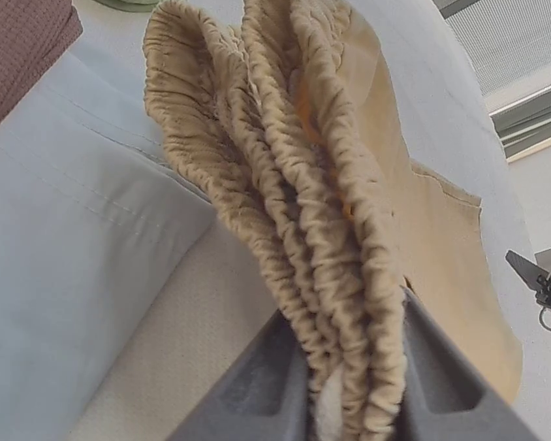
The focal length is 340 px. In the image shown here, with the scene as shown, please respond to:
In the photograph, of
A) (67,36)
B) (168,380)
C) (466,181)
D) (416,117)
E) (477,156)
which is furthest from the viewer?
(477,156)

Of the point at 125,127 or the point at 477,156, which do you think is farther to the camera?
the point at 477,156

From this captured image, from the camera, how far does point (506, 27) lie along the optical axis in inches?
45.30

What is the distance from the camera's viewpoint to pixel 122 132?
5.12 inches

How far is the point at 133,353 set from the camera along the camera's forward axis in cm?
12.8

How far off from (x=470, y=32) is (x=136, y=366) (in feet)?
5.54

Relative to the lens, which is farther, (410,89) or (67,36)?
(410,89)

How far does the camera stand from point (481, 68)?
1.43 metres

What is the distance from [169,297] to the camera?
0.14 m

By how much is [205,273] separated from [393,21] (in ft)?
1.69

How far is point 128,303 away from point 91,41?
0.11 m

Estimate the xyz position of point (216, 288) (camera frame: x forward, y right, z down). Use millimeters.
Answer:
(157, -26, 30)

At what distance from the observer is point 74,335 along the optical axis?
0.11 metres

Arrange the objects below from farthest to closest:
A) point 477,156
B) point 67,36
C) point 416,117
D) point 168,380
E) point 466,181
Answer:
point 477,156 → point 466,181 → point 416,117 → point 168,380 → point 67,36

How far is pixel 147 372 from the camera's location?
0.13 m

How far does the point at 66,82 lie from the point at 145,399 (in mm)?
119

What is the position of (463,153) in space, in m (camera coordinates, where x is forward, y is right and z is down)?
(0.539, 0.334, -0.106)

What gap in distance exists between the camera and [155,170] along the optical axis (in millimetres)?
135

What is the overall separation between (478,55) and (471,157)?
1.18 metres

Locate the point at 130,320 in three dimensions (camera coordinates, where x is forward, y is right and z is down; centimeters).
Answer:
(12.5, -5.2, 3.8)

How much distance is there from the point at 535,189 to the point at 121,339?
7.317 ft

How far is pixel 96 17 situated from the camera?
5.13 inches

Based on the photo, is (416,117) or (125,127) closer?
(125,127)
